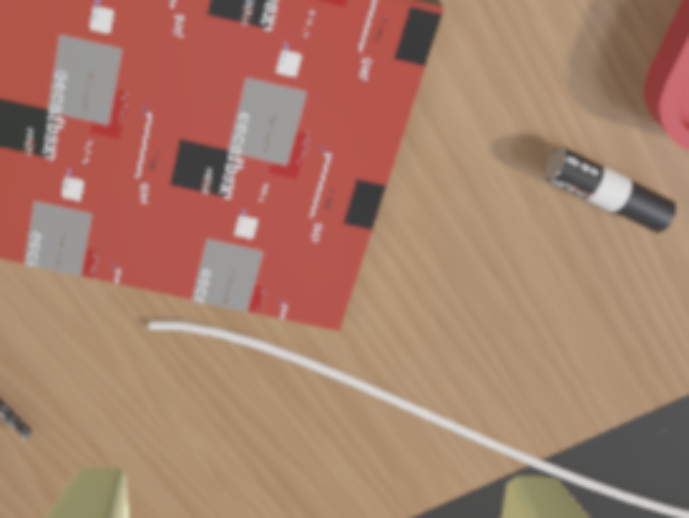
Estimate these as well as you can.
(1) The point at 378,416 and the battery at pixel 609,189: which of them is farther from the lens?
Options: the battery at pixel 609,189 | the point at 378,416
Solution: the point at 378,416
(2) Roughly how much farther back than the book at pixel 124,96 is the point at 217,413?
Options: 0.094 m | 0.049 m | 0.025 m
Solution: 0.094 m
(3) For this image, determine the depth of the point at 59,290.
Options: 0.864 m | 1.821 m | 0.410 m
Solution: 0.410 m
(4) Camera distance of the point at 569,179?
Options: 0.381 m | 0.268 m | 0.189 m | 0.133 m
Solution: 0.381 m
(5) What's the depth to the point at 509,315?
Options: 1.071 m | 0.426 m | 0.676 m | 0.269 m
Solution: 0.426 m
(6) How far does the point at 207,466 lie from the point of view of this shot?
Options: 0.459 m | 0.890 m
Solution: 0.459 m
